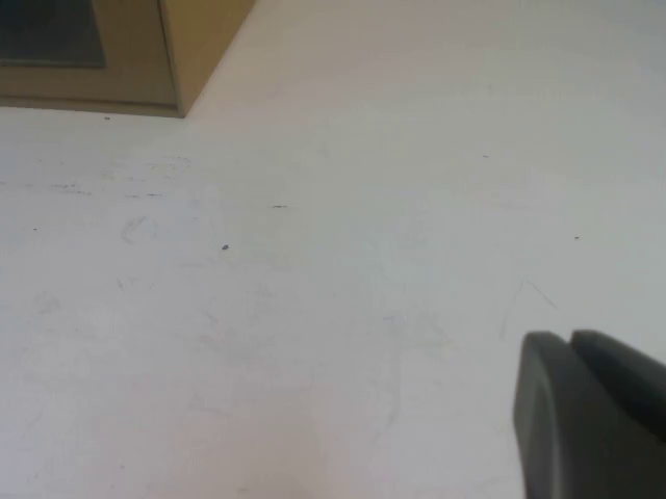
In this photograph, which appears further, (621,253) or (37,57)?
(37,57)

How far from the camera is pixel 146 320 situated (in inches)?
12.07

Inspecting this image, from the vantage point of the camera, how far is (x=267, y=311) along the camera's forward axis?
309mm

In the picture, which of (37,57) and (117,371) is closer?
(117,371)

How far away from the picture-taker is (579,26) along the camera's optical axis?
0.575m

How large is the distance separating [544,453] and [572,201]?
0.299m

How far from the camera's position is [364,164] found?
409 millimetres

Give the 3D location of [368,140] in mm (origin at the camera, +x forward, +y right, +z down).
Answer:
(432, 30, -80)

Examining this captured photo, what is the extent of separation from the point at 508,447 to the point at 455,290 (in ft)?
0.294

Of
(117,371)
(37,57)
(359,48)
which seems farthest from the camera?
(359,48)

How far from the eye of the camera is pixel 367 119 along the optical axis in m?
0.456

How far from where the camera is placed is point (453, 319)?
11.88 inches

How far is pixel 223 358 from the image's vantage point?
0.942ft

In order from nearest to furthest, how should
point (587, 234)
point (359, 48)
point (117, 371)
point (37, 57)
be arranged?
point (117, 371)
point (587, 234)
point (37, 57)
point (359, 48)

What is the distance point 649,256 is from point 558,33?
306 mm

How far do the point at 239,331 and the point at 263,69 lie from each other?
0.297 meters

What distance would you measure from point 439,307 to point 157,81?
0.850ft

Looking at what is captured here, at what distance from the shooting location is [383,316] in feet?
0.998

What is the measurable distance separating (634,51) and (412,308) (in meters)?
0.369

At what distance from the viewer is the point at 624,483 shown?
0.218ft

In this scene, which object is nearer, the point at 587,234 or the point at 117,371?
the point at 117,371

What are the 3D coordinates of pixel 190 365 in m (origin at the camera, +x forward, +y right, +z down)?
(0.284, -0.060, 0.049)

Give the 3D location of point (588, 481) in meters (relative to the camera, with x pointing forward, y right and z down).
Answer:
(0.067, 0.028, 0.024)
